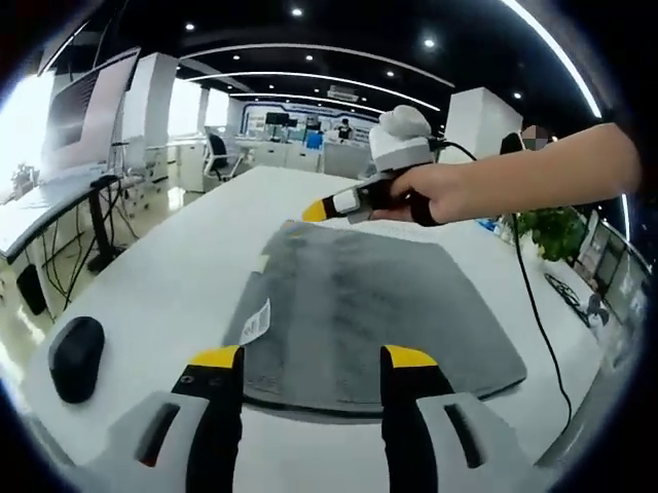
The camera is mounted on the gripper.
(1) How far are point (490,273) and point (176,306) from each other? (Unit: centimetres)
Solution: Estimated: 59.7 cm.
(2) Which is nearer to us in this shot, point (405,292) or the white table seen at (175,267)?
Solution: Closer: the white table seen at (175,267)
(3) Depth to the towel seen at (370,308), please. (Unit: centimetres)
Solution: Somewhere near 25.1 cm.
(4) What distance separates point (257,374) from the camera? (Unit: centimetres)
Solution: Estimated at 15.5 cm.
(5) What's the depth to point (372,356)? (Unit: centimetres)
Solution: Looks like 19.0 cm.
